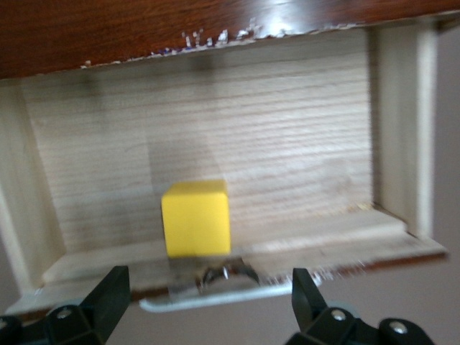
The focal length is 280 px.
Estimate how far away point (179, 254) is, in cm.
21.1
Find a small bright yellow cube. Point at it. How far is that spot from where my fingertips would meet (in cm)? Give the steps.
Where the fingertips would meet: pixel (213, 274), depth ~ 16.4 cm
Small bright yellow cube: pixel (195, 212), depth ~ 20.5 cm
Forward = object depth - fingertip depth = 20.5 - 16.4 = 4.1 cm
Right of the fingertips ~ -1.6 cm
Down from the fingertips ~ -3.1 cm
Distance = sqrt(forward**2 + right**2 + down**2) = sqrt(4.1**2 + (-1.6)**2 + (-3.1)**2) = 5.4 cm
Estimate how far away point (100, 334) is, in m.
0.12
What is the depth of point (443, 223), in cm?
28.2
